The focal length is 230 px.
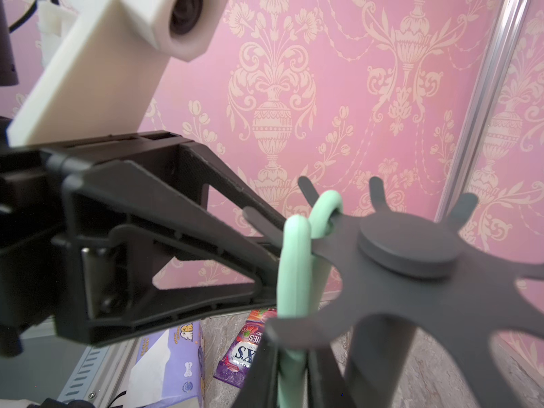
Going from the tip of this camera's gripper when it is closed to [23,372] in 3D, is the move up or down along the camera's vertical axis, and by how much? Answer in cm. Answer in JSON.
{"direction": "down", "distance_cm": 22.7}

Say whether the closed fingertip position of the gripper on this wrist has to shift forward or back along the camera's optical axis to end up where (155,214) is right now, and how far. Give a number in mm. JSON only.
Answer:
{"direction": "back", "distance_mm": 17}

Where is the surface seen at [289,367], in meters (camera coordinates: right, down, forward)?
(0.006, 0.048, 0.072)

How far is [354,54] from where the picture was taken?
0.425 m

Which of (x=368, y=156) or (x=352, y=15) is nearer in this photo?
(x=352, y=15)

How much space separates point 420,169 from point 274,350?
1.994 feet

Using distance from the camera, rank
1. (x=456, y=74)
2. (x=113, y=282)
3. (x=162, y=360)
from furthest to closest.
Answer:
1. (x=456, y=74)
2. (x=162, y=360)
3. (x=113, y=282)

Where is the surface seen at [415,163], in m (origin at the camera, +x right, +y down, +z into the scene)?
(0.354, -0.092, 0.532)

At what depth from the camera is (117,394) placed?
0.408 meters

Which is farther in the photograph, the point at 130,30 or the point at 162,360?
the point at 162,360

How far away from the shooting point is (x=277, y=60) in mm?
417

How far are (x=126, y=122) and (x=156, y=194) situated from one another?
0.055 metres

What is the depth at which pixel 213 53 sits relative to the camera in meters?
0.404

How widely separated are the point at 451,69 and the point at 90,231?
2.122ft

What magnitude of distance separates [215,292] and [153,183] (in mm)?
48

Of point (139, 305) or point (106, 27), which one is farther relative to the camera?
point (139, 305)

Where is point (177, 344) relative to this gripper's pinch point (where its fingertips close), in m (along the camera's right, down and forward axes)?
(-0.168, 0.174, 0.314)

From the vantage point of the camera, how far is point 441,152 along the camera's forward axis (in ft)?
1.742

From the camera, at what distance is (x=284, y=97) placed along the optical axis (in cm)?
44.2

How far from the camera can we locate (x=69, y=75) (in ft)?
0.256

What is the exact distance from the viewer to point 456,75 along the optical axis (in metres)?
0.463

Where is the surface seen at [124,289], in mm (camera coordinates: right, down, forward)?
(-60, 32, 99)

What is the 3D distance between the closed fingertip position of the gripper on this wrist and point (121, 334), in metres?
0.068

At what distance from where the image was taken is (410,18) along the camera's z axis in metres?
0.412

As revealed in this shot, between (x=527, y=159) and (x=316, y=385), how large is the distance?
0.631 metres

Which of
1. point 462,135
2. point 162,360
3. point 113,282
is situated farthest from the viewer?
point 462,135

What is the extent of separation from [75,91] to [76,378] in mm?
546
